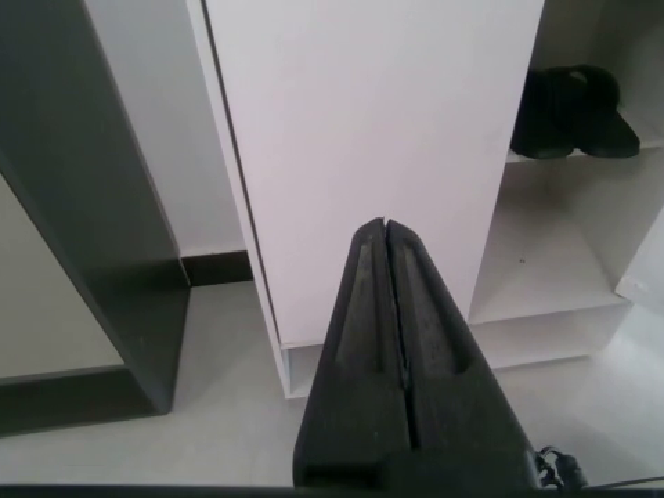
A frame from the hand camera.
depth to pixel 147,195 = 0.735 metres
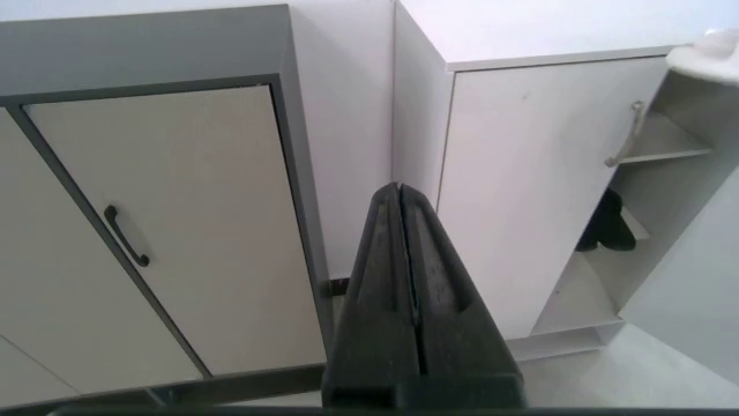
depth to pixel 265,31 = 0.493 metres
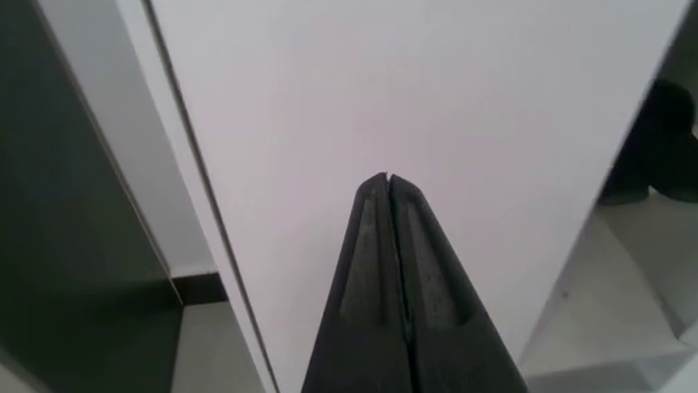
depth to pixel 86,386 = 0.449 metres
